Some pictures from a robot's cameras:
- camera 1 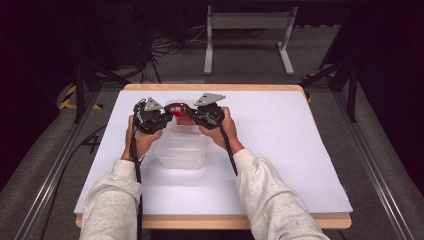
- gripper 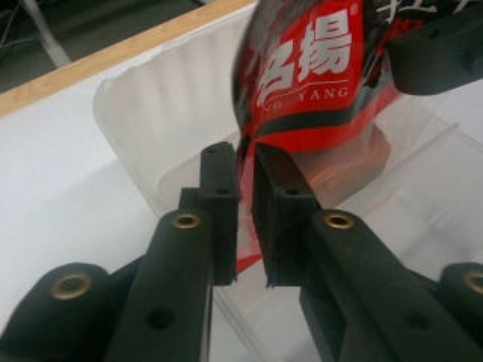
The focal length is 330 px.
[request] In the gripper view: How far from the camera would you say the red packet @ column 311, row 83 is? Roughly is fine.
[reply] around 9 cm
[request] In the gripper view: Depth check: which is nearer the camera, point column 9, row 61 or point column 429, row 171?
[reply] point column 429, row 171
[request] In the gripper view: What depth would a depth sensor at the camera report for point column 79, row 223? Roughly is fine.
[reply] around 20 cm
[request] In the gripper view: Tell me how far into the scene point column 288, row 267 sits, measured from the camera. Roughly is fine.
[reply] around 8 cm
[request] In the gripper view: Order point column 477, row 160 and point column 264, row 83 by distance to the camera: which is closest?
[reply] point column 264, row 83
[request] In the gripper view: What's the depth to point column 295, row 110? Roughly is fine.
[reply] around 10 cm
